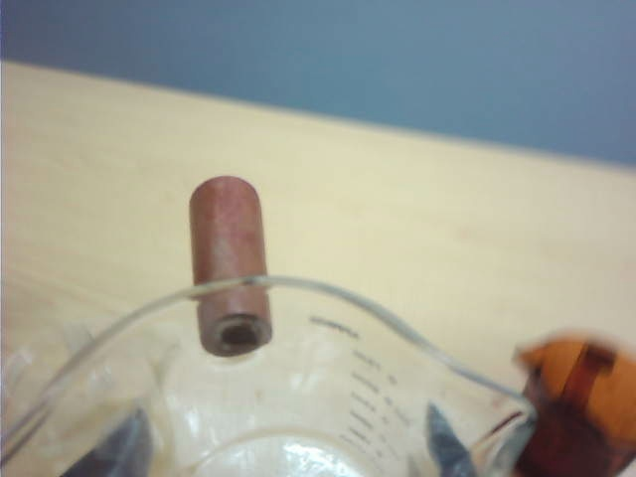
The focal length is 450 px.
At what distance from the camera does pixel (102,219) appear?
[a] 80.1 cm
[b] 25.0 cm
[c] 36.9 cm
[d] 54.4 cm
c
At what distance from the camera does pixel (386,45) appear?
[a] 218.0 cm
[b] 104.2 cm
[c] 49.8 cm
c
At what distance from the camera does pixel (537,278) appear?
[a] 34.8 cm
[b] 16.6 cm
a
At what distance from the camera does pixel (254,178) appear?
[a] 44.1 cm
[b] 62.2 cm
a
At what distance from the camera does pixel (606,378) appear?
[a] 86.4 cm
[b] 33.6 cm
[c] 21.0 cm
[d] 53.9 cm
c
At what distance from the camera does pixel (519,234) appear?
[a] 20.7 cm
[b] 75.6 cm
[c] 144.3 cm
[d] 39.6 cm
d
